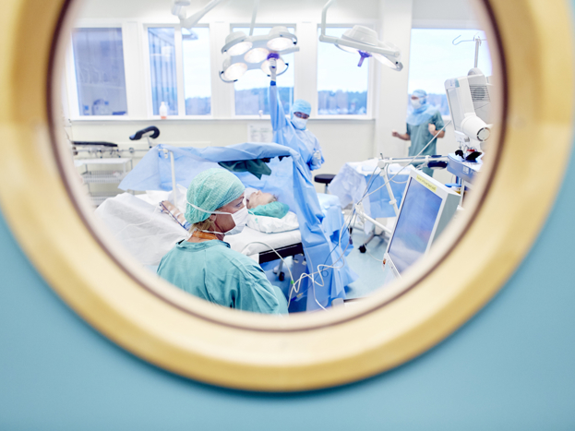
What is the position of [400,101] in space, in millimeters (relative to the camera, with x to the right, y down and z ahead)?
(1370, -1393, 4480)

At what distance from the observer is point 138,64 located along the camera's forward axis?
4.51 m

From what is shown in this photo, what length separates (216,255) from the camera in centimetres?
125

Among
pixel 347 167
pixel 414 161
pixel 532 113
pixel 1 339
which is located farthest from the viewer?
pixel 347 167

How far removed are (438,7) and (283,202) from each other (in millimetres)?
3597

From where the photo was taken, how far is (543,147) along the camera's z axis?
52cm

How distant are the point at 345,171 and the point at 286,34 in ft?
5.66

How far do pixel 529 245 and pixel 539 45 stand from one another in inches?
11.0

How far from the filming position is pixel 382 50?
6.14ft

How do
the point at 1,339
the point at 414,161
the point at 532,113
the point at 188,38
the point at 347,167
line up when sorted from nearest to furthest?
the point at 532,113, the point at 1,339, the point at 414,161, the point at 347,167, the point at 188,38

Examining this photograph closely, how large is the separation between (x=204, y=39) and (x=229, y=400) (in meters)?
4.67

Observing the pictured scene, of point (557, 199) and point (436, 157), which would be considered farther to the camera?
point (436, 157)

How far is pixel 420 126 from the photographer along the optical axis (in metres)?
3.94

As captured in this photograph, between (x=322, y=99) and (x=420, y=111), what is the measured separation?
51.7 inches

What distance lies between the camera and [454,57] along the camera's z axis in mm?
4596

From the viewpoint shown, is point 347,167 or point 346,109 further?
point 346,109

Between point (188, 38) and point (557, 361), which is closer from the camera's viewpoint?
point (557, 361)

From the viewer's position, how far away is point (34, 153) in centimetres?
55

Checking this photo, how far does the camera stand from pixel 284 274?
9.48 feet

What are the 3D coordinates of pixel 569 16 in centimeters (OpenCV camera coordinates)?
(39, -27, 50)

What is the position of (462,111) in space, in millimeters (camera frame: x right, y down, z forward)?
(852, -507, 1787)

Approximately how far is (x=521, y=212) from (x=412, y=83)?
458 centimetres

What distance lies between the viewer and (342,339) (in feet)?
1.88
